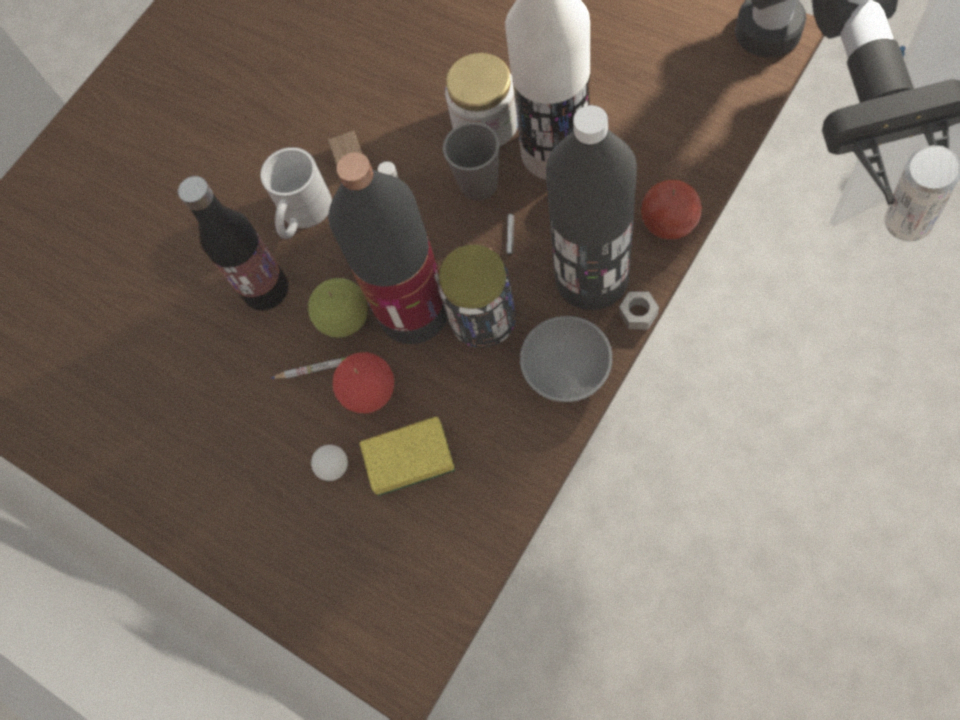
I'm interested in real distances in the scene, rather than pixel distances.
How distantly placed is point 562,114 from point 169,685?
27.92 inches

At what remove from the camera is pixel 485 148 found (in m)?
1.166

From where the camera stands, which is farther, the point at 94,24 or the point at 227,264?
the point at 94,24

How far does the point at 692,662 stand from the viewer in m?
1.819

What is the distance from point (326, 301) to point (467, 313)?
0.177 metres

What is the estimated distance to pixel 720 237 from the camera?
2150 millimetres

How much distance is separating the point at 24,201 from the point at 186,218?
0.235 metres

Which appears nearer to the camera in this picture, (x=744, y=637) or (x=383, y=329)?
(x=383, y=329)

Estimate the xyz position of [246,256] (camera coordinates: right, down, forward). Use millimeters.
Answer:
(-260, -115, 1055)

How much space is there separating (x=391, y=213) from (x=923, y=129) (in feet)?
1.946

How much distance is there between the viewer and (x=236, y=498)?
3.545 ft

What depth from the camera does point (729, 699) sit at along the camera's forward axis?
178.7 cm

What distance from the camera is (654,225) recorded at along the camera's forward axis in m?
1.104

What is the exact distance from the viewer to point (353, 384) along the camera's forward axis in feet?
3.442

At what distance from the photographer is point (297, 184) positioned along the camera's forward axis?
4.020 ft

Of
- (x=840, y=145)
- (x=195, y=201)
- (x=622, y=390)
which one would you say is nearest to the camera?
(x=195, y=201)

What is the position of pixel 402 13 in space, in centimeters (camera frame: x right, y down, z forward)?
(-10.8, -48.3, 131.9)
